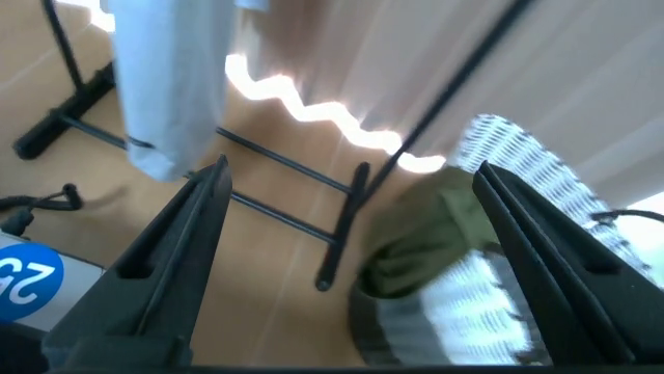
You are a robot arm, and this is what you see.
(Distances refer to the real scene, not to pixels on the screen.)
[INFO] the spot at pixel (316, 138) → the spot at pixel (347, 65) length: 21 cm
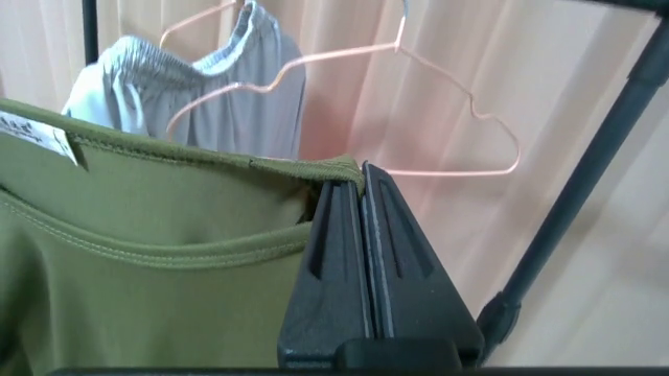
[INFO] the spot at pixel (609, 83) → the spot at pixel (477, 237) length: 30 cm
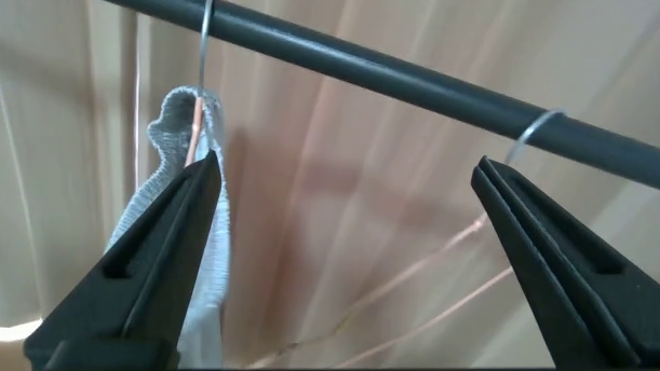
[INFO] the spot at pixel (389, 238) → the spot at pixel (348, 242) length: 7 cm
